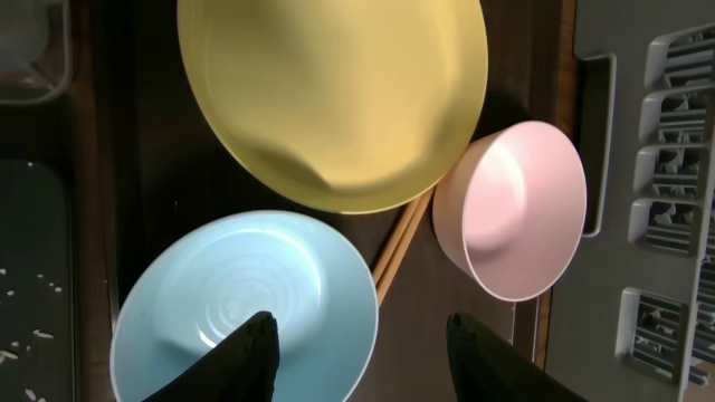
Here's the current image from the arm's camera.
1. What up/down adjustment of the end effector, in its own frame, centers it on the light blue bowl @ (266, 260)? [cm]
Down by 4.8 centimetres
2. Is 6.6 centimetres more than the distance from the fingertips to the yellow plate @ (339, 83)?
No
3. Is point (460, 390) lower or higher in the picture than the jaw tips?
Lower
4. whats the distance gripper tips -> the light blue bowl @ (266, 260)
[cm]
12.2 centimetres
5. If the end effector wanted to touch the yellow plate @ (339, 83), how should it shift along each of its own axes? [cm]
Left by 1.2 centimetres, up by 4.1 centimetres, forward by 15.3 centimetres
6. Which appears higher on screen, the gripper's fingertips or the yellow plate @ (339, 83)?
The yellow plate @ (339, 83)
